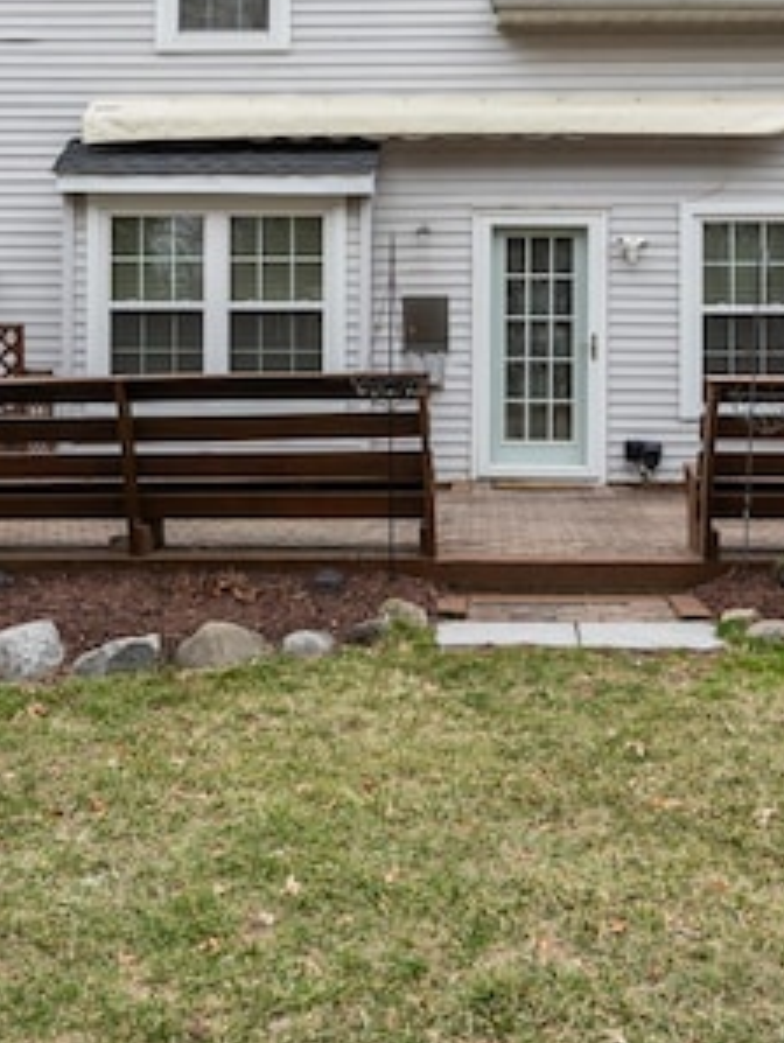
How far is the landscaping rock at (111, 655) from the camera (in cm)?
526.6
